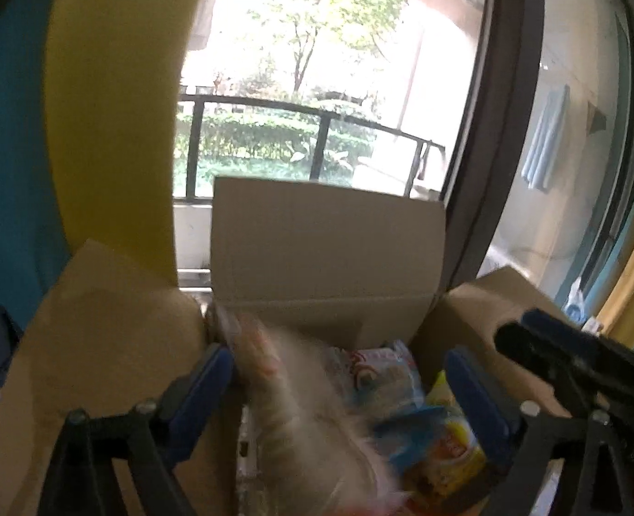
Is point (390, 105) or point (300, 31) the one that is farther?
point (390, 105)

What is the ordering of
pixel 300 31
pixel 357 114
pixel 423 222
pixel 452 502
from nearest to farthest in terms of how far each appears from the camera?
pixel 452 502 → pixel 423 222 → pixel 300 31 → pixel 357 114

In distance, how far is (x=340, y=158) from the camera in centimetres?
182.6

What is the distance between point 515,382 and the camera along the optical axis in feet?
0.687

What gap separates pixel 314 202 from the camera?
26.9 cm

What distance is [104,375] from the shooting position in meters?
0.108

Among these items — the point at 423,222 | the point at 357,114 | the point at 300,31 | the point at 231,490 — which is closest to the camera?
the point at 231,490

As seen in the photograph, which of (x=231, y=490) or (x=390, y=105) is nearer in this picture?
(x=231, y=490)

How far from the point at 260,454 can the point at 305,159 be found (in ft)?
5.766

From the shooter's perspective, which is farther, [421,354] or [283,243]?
[421,354]

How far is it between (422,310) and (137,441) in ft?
1.107

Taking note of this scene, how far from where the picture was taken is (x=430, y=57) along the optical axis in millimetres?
1708

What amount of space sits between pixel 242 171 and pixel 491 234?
59.95 inches

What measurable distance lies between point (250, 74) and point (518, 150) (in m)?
1.524

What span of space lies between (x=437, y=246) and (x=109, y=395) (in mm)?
347

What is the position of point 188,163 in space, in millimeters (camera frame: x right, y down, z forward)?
(-739, -541, 1436)

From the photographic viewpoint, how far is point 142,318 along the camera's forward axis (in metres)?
0.165

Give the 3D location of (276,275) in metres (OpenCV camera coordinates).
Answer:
(-0.037, 0.016, 0.262)

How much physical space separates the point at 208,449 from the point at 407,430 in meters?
0.164

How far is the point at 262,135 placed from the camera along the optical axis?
1.539m

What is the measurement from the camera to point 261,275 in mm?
257

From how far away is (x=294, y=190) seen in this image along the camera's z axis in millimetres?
262

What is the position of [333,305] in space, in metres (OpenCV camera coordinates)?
(0.016, 0.049, 0.288)
